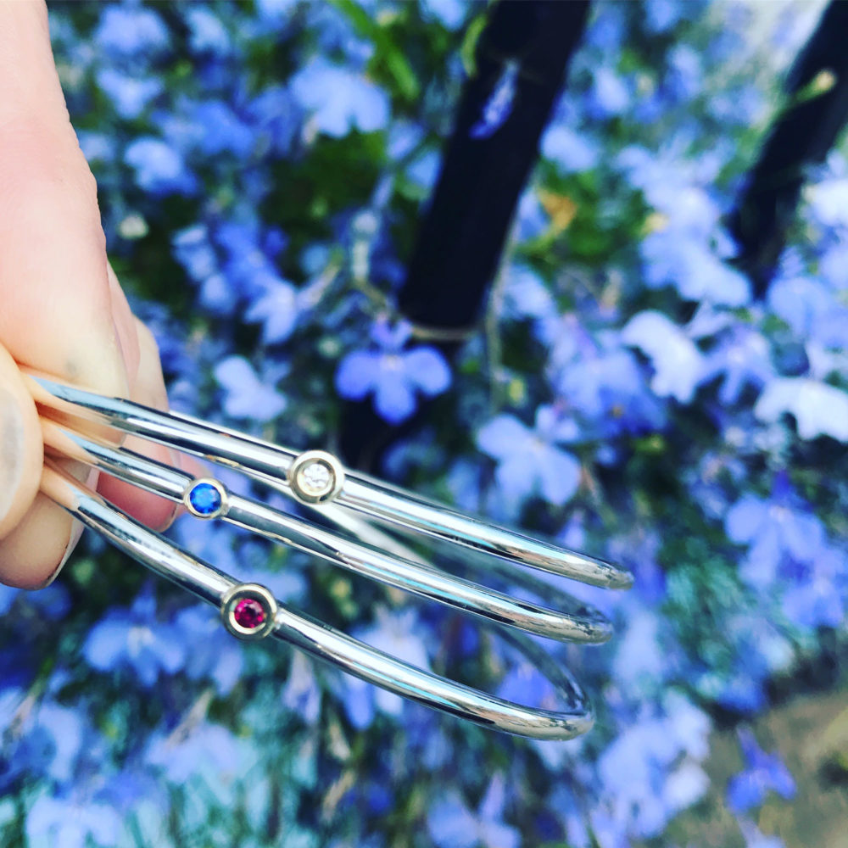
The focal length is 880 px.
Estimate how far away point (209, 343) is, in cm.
15.5
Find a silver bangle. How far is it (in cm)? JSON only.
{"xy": [333, 548], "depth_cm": 8.2}
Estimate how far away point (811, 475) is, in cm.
15.3
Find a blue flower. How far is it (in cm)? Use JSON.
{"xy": [393, 372], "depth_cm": 13.4}
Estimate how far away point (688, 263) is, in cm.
13.8
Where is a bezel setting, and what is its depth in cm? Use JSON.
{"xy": [250, 596], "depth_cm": 8.0}
